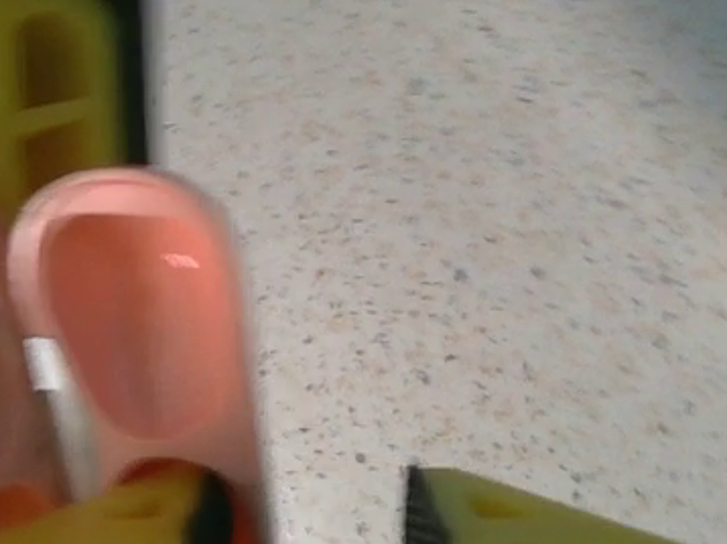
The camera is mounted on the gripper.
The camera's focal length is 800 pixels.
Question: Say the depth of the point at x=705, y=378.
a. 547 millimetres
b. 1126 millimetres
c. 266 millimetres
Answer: c.

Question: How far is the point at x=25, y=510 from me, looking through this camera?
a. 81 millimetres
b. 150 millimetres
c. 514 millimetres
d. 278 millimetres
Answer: a.

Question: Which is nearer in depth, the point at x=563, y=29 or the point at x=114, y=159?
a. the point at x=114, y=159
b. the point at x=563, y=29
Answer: a.

